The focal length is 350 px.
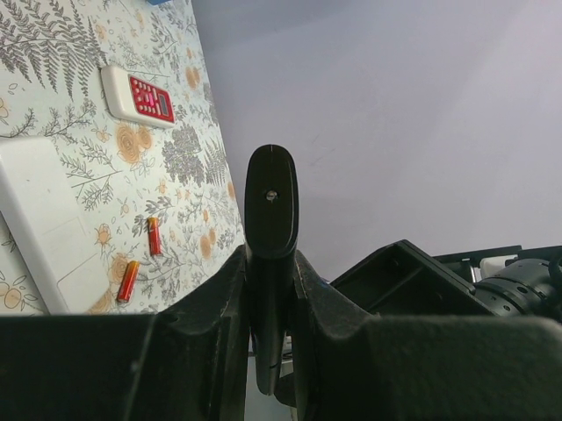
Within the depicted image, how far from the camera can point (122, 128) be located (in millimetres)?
379

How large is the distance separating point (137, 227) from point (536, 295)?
356mm

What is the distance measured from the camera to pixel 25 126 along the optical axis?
25.4cm

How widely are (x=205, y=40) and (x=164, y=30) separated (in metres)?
0.231

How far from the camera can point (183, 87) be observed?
0.575 meters

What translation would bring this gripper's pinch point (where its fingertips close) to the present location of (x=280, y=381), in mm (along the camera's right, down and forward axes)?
(5, 80, 50)

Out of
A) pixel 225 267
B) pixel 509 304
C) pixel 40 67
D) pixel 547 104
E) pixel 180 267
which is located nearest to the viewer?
pixel 225 267

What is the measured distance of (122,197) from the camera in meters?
0.358

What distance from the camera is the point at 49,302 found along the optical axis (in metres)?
0.240

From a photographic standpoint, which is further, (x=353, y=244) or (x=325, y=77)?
(x=353, y=244)

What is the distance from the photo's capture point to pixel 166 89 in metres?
0.506

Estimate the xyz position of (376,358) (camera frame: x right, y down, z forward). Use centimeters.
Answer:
(1.0, 1.5, 3.5)

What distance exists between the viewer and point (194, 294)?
95 millimetres

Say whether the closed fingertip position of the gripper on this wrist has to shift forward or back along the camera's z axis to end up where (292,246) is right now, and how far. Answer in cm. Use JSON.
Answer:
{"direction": "back", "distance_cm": 6.3}

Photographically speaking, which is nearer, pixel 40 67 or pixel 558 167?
pixel 40 67

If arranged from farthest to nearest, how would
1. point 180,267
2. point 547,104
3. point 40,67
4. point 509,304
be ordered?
point 547,104 → point 180,267 → point 40,67 → point 509,304

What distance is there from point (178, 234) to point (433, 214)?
0.566 m

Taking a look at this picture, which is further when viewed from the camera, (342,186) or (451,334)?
(342,186)

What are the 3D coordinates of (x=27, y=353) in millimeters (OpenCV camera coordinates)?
(-23, 13, 32)

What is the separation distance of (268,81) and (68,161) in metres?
0.543

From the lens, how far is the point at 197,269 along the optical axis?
1.665 feet

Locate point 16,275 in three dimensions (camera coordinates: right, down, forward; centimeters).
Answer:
(-17.2, 4.2, 22.7)

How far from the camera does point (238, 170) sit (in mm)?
804

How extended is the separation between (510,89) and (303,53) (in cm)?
42.4

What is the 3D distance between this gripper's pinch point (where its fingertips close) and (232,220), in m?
0.573

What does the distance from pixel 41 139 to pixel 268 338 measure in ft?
0.756

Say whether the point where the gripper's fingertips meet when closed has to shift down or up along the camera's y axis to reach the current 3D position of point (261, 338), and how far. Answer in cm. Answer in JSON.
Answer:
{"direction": "down", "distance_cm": 2.4}
